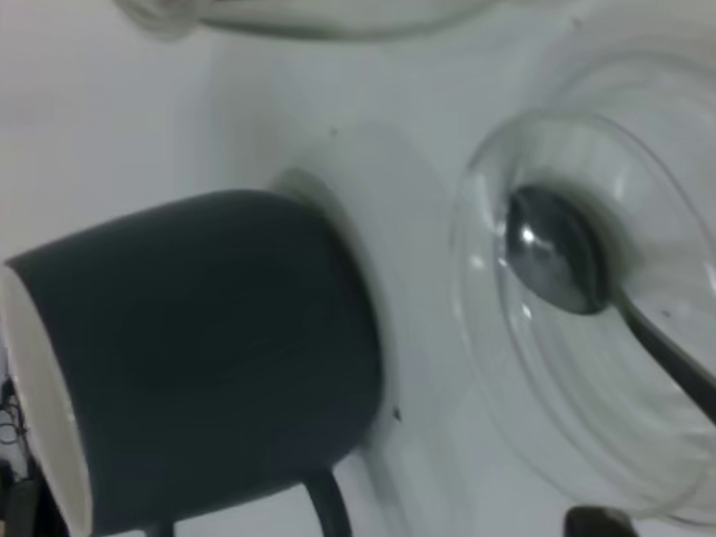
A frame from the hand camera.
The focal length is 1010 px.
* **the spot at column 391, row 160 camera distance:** 26.3 cm.
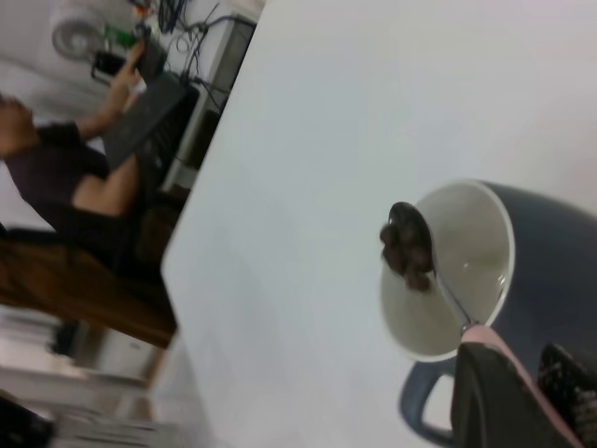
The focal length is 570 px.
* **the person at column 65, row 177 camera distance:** 174.2 cm.
